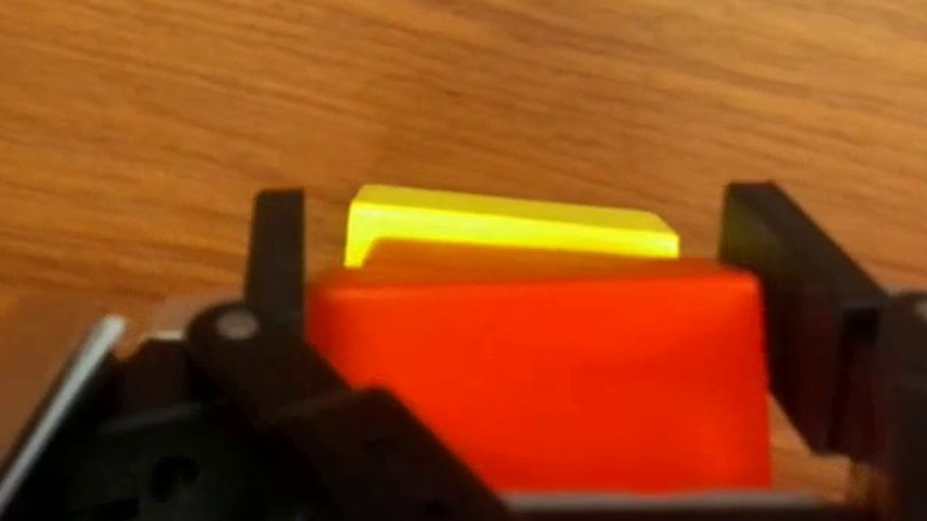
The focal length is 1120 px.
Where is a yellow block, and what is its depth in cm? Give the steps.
Pixel: (497, 220)
Edges: (346, 225), (657, 216)
Span in pixels = √((657 − 346)² + (225 − 216)²) = 311 px
Actual span ≈ 6.2 cm
Distance = focal length × actual span ÷ span in pixels = 1120 × 6.2 ÷ 311 = 22.3 cm
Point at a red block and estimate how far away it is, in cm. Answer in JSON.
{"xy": [583, 382], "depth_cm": 14.7}
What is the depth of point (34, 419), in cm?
10.2
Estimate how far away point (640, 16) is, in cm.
23.0
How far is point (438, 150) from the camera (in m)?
0.24
